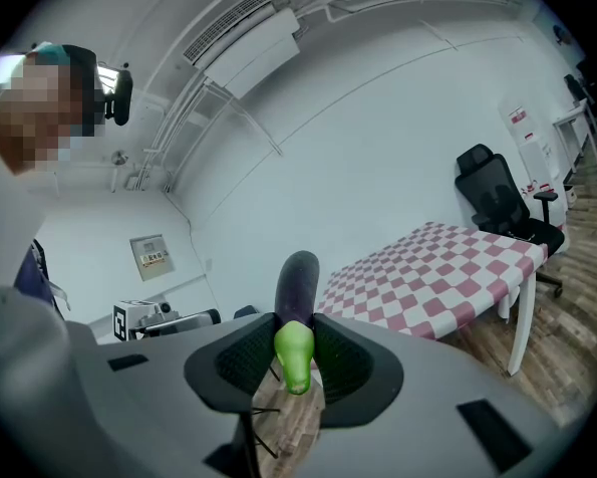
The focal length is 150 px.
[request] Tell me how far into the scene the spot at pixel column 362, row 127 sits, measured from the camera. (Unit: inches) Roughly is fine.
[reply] 43
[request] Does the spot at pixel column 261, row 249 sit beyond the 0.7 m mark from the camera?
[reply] yes
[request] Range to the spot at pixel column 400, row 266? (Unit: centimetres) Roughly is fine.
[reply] 76
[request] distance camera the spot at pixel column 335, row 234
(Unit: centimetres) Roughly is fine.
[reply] 135
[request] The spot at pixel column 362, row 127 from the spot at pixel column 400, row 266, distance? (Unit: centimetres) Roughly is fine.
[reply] 118
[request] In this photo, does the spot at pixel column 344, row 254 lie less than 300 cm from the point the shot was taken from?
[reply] yes
